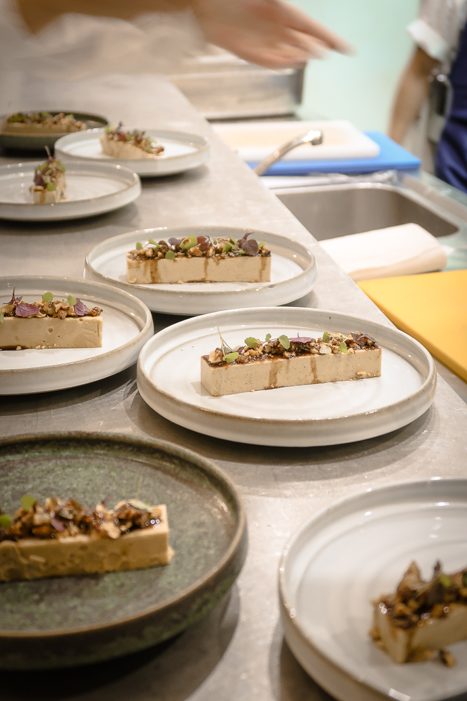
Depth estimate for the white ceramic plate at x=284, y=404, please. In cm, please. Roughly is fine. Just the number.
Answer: 76
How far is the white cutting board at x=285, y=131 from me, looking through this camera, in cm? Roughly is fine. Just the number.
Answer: 186
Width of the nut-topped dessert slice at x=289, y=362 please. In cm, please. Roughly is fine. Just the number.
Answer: 4
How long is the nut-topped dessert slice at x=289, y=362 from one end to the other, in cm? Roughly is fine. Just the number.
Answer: 14
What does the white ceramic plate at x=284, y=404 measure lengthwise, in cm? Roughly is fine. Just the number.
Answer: 22
